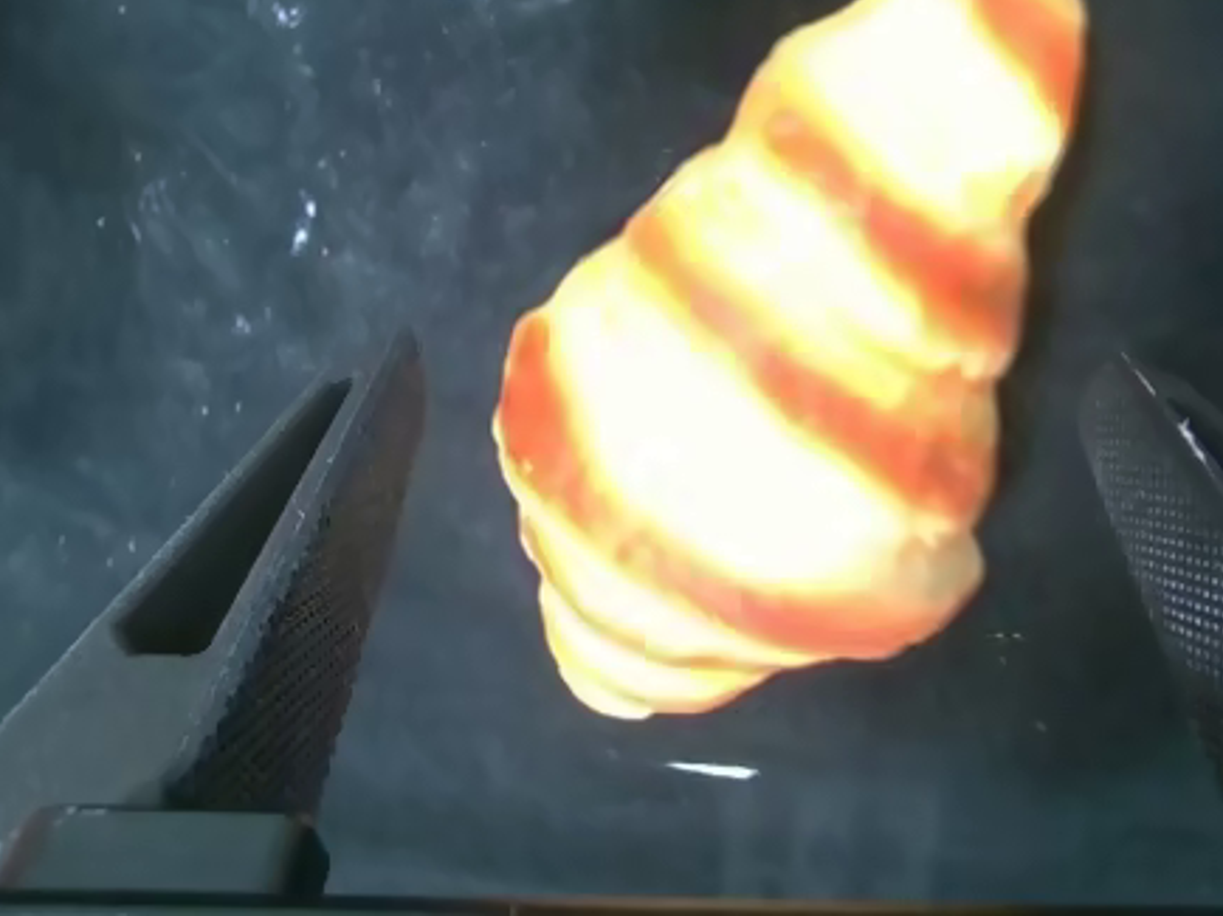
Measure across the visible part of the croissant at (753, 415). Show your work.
Real size ≈ 11.3 cm
Edge pixels: (695, 711), (833, 15)
Size in the image = √((833 - 695)² + (711 - 15)²) = 710 px
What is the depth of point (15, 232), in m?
0.17
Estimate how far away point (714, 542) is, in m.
0.13
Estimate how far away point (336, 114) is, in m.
0.15
